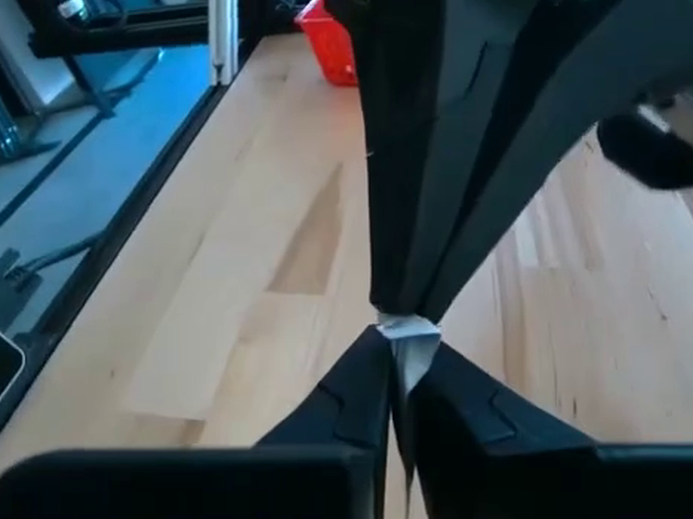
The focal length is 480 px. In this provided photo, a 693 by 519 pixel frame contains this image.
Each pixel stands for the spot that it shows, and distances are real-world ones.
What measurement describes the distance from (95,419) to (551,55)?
22.4cm

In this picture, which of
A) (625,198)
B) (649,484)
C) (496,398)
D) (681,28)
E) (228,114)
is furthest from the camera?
(228,114)

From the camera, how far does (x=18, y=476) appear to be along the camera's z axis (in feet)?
0.119

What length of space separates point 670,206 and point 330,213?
184 mm

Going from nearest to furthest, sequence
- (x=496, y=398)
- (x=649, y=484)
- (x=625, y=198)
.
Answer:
(x=649, y=484) < (x=496, y=398) < (x=625, y=198)

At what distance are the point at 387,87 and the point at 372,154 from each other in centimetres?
1.4

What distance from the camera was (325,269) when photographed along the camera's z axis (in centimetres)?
25.7

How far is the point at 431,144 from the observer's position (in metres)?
0.086

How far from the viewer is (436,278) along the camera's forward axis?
0.090 m

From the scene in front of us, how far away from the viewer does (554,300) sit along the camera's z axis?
0.220m

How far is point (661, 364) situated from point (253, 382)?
170 mm

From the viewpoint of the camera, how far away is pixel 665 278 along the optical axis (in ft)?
0.717

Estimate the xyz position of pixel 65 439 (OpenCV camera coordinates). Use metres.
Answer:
(-0.122, 0.079, 0.209)

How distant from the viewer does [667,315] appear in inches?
8.07

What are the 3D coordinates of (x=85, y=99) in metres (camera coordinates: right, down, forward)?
(-1.389, -0.850, 2.568)

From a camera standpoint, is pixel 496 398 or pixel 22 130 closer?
pixel 496 398

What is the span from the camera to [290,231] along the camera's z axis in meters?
0.284

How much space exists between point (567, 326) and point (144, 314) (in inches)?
8.23

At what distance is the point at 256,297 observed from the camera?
0.823 feet

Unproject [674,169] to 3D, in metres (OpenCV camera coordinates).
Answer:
(0.107, -0.029, 0.154)

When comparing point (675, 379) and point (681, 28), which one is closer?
point (681, 28)

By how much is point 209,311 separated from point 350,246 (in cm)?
8.2

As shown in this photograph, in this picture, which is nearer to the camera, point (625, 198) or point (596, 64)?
point (596, 64)
